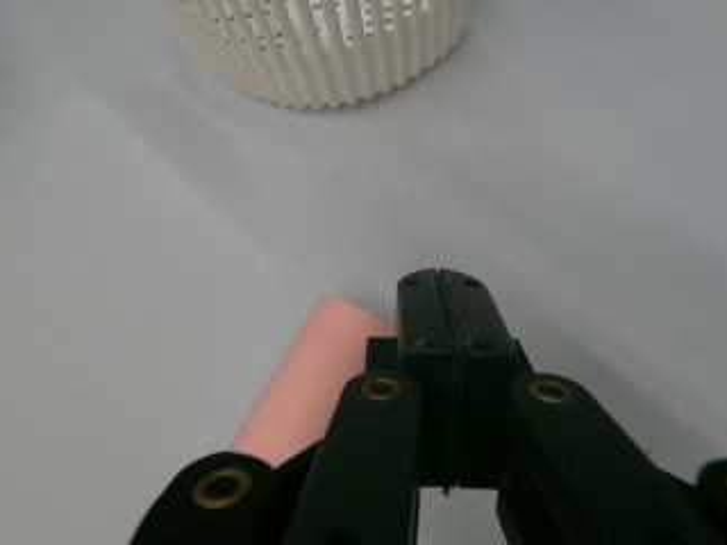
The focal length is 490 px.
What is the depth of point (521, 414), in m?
0.066
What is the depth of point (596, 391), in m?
0.143
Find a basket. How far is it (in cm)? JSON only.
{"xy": [321, 44], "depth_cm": 17.2}
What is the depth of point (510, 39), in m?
0.210
